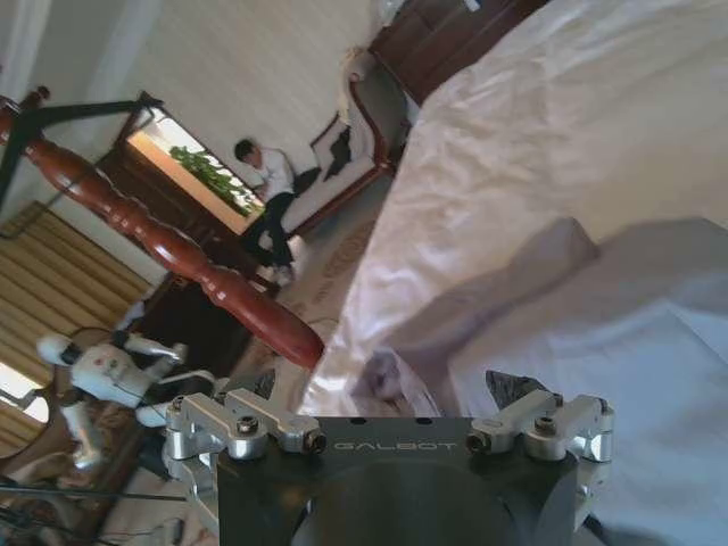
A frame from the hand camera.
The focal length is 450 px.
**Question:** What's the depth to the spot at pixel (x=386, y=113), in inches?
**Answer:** 129.4 inches

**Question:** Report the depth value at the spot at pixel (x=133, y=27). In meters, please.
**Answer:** 3.946 meters

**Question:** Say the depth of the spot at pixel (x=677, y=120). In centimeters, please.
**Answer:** 57.6 centimeters

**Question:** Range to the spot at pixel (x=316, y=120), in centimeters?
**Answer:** 407.5 centimeters

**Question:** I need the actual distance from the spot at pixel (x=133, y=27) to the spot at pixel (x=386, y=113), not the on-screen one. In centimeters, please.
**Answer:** 252.8 centimeters

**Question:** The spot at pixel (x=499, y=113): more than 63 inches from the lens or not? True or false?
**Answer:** false

